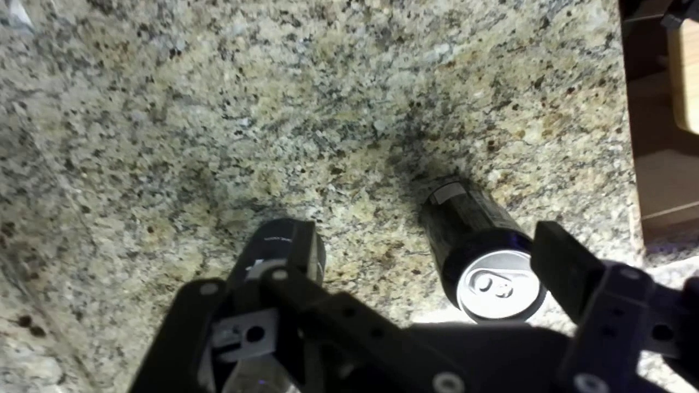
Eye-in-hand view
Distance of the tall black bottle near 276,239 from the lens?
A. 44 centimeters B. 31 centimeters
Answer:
B
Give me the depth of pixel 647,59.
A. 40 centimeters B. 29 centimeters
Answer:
A
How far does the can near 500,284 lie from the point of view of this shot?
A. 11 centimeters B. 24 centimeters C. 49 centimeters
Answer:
B
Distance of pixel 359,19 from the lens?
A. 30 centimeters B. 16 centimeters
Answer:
A
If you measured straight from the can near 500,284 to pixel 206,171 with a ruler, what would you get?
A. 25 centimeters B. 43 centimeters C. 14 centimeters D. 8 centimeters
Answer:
A
